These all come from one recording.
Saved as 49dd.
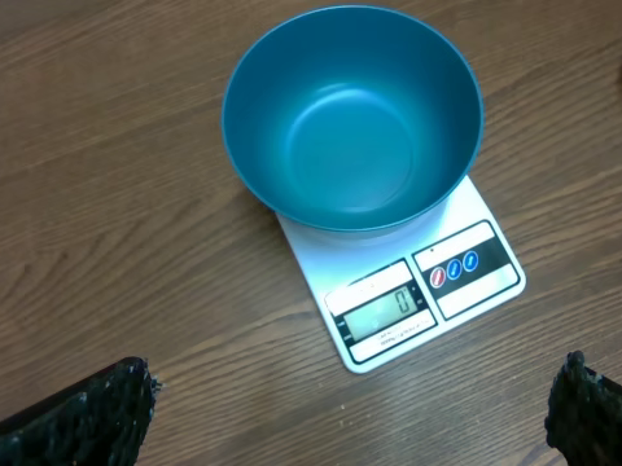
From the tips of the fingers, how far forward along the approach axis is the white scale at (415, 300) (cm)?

19.0

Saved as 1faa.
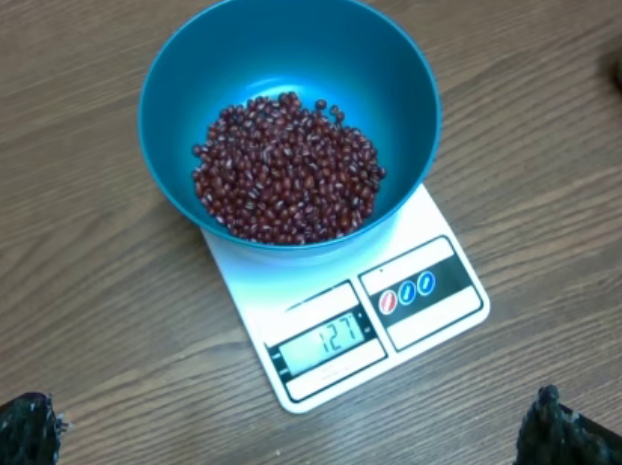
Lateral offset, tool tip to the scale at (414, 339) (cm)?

right 7.8

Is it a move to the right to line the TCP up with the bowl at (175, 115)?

No

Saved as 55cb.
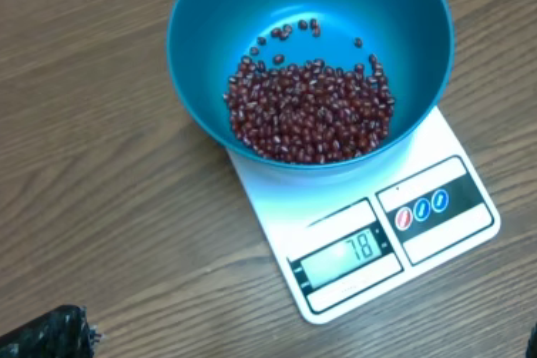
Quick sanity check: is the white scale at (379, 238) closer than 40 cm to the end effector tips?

Yes

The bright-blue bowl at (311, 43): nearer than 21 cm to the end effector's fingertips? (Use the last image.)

No

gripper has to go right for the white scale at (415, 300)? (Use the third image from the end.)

Yes

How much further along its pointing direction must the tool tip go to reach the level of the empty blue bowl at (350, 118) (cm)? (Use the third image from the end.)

27.3

